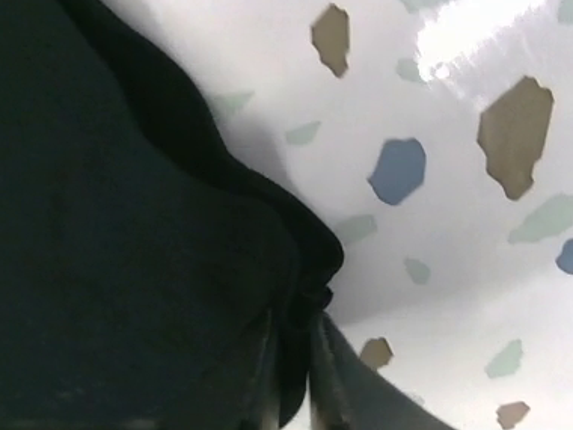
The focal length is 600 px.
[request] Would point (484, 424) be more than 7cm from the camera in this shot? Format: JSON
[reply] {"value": true}
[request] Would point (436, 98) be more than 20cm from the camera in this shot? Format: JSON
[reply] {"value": false}
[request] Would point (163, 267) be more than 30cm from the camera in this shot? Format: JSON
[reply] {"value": false}
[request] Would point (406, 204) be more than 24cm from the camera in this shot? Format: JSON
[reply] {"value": false}
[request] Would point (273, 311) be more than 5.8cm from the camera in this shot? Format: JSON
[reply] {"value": true}
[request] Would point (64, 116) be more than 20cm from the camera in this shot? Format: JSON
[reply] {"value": false}
